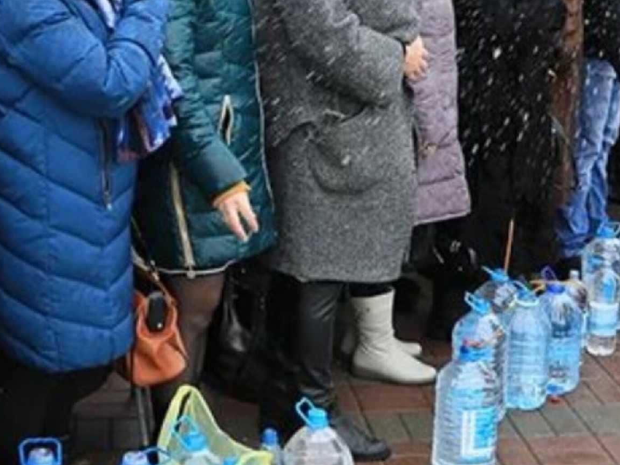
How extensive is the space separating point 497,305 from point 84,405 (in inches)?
58.7

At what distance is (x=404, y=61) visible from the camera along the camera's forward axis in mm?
4393

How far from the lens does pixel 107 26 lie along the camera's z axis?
3.79 metres

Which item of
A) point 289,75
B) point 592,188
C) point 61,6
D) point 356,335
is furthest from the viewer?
point 592,188

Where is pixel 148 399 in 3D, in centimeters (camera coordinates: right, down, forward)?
(-50, 52, 457)

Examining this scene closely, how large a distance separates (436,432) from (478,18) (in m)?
1.61

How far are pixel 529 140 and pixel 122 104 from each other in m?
2.27

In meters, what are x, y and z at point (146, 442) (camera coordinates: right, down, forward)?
(-0.49, 0.64, 4.46)

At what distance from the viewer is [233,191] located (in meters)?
3.97

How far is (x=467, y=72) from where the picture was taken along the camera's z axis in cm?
543

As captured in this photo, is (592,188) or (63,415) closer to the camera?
(63,415)

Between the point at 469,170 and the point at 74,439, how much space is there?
6.08 ft

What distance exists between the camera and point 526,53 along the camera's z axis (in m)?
5.36

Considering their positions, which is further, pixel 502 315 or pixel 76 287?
pixel 502 315

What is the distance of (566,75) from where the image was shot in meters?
5.69

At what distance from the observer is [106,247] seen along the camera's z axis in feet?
12.5

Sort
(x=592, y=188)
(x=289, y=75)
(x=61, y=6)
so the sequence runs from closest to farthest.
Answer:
(x=61, y=6) → (x=289, y=75) → (x=592, y=188)

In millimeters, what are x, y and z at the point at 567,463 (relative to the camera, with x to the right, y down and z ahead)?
(837, 752, 4609)

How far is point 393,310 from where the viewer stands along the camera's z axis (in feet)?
19.7

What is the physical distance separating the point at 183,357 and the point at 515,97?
76.1 inches

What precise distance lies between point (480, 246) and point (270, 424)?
1.34 m

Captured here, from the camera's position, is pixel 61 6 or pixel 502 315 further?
pixel 502 315

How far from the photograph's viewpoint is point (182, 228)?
4125 mm
